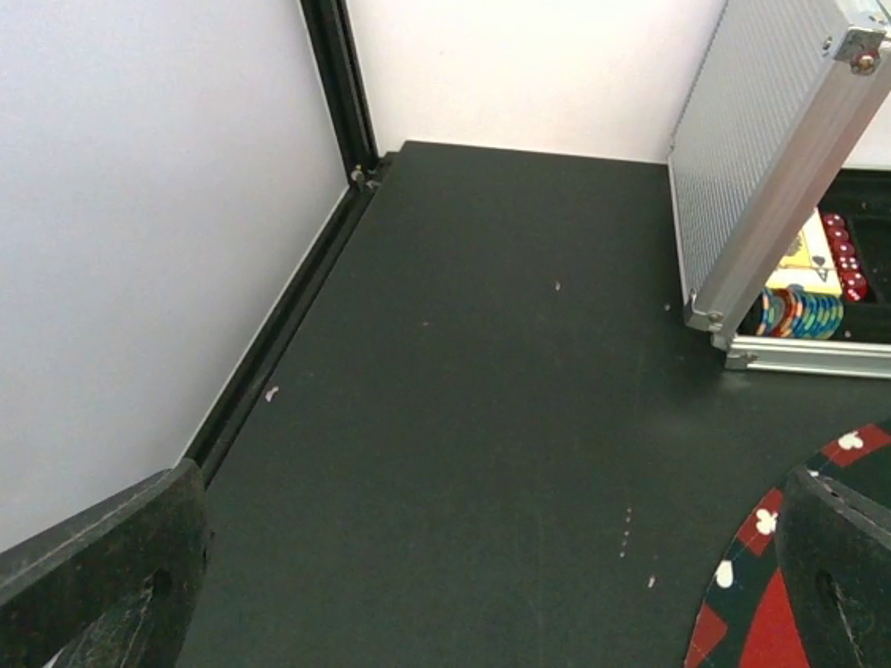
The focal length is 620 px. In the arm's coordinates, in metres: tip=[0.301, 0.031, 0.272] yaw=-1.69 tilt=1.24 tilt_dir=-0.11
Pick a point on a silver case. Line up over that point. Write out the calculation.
Silver case: at (806, 146)
Spot straight below the gripper: below the image
Offset right in the image ~ 0.146 m
Offset up in the image ~ 0.219 m
Image right, in the arm's axes = (cos(yaw), sin(yaw)) = (cos(-1.69), sin(-1.69)) = (-0.119, -0.993)
Image up, in the arm's axes = (-sin(yaw), cos(yaw)) = (0.993, -0.119)
Move = offset right * image right + offset up * image up = 0.146 * (-0.119, -0.993) + 0.219 * (0.993, -0.119) = (0.200, -0.171) m
Goal = tip + move = (0.301, 0.031) + (0.200, -0.171) = (0.501, -0.140) m
Length of the move = sqrt(0.200**2 + (-0.171)**2) = 0.263 m
Lined up before moving (within 0.02 m)? 0.263 >= 0.02, so no
